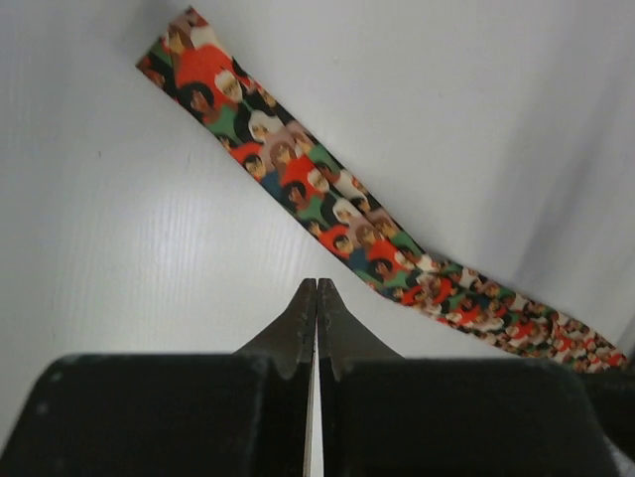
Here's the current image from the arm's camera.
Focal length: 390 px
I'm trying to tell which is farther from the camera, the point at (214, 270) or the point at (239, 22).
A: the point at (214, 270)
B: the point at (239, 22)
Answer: A: the point at (214, 270)
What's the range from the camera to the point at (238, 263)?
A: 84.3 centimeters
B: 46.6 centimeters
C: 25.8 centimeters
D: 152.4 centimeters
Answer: C: 25.8 centimeters
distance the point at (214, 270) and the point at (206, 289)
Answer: 1.5 centimeters
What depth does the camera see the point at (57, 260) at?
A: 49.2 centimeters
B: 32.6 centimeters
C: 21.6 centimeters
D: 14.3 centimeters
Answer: C: 21.6 centimeters
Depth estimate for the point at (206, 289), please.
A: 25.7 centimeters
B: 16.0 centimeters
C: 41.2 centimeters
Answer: A: 25.7 centimeters
